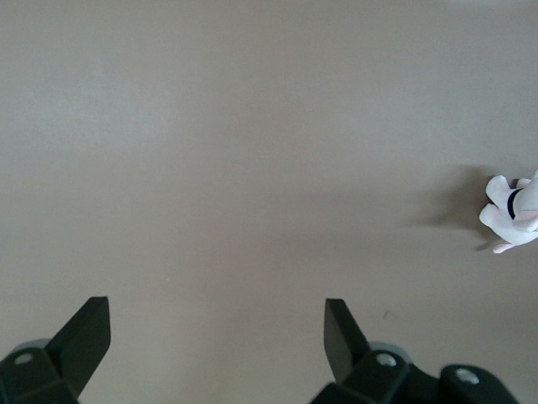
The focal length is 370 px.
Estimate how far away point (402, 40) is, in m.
0.638
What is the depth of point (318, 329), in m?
0.685
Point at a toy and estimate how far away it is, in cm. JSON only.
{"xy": [512, 213], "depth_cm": 60.6}
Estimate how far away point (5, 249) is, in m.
0.644
